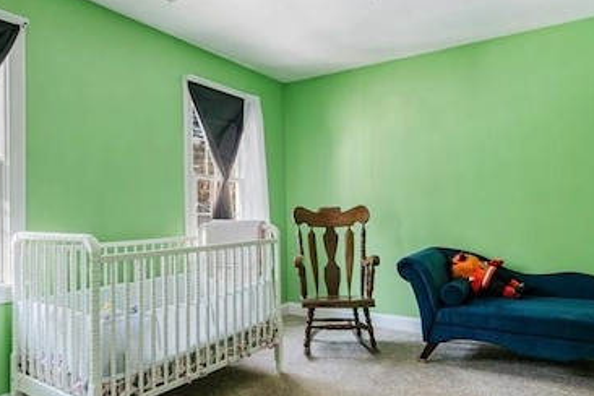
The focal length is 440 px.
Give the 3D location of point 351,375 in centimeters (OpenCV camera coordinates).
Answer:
(35, 117, 286)

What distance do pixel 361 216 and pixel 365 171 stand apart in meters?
0.62

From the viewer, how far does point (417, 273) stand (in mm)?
3127

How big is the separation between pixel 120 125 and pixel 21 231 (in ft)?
3.16

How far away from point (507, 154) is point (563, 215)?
1.99ft

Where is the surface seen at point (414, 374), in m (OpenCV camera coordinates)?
(0.77, 1.17, 2.92)

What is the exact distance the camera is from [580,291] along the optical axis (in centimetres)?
330

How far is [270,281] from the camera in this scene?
2.91 meters

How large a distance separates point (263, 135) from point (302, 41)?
102cm

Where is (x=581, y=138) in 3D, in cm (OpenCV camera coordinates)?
(207, -43, 340)

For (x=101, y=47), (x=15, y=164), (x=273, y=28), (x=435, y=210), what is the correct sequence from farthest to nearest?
(x=435, y=210) → (x=273, y=28) → (x=101, y=47) → (x=15, y=164)

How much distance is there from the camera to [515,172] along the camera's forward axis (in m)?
3.61

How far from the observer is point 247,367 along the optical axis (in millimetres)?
2966

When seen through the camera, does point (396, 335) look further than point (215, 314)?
Yes

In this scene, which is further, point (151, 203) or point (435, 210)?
point (435, 210)

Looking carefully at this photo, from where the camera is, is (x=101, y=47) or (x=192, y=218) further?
(x=192, y=218)

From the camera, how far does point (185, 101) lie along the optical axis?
11.2ft

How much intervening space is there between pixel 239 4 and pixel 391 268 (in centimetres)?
258

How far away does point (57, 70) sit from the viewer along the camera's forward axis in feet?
8.27

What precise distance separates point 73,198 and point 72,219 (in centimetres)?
13

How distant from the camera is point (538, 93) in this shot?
355 centimetres

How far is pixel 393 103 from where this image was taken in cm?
410

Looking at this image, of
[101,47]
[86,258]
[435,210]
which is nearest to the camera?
[86,258]
